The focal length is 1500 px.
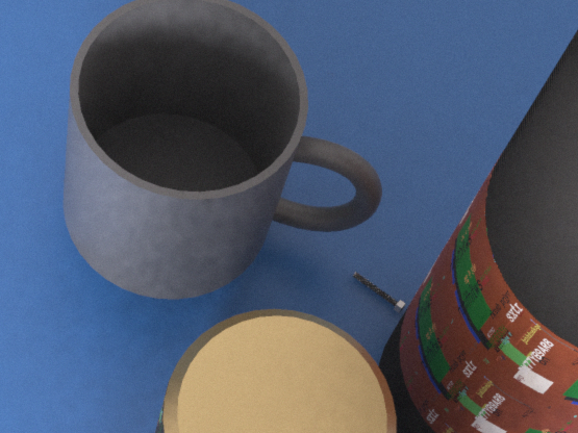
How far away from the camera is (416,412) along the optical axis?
1.811 feet

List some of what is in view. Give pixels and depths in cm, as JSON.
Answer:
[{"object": "mug", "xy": [192, 130], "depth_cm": 62.6}, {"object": "bolt", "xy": [380, 293], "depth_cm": 60.8}]

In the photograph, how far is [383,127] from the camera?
25.43 inches

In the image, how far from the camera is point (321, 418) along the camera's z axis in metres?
0.47

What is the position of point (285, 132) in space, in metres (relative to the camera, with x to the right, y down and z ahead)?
(-0.001, -0.032, 0.569)

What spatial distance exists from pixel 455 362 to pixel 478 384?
0.01m

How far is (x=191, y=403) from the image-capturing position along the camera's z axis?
46.3 cm

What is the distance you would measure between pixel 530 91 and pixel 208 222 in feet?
0.65

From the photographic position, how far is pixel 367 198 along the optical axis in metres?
0.56

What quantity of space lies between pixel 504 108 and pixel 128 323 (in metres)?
0.20

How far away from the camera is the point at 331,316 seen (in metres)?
0.60

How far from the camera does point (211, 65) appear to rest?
589mm

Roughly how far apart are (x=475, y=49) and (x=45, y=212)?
0.21 meters

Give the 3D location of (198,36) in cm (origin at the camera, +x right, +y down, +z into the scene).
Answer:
(-3.5, -6.9, 57.4)

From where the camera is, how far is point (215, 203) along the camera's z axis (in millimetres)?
521
